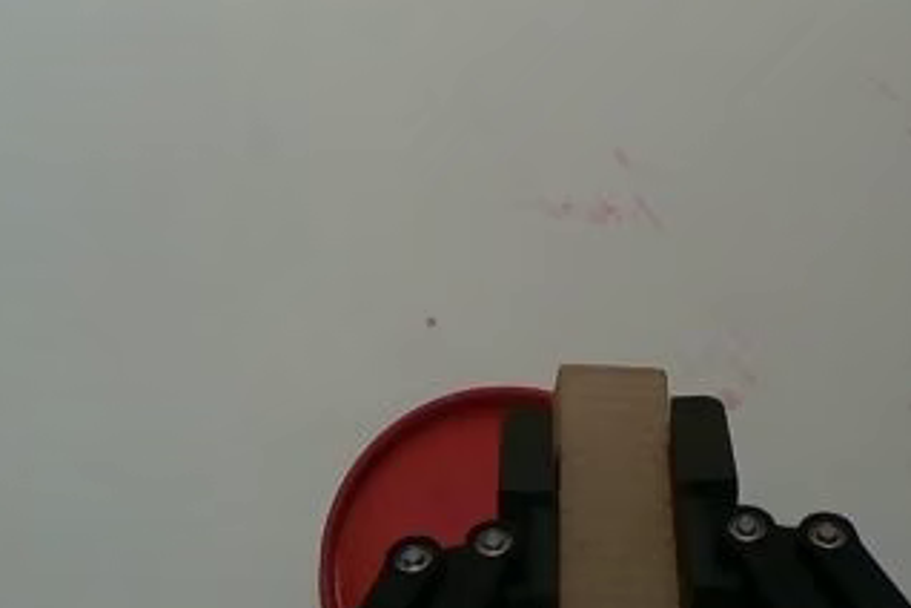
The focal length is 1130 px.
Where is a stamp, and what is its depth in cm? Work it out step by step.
Position in the image: (611, 506)
Opposite edges: (560, 517), (674, 517)
Span in the image = 674 − 560 = 114 px
Real span ≈ 1.6 cm
Distance = focal length × real span ÷ span in the image = 1130 × 1.6 ÷ 114 = 15.9 cm
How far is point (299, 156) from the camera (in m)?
0.259
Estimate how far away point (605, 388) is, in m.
0.170
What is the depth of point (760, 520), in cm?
14.9
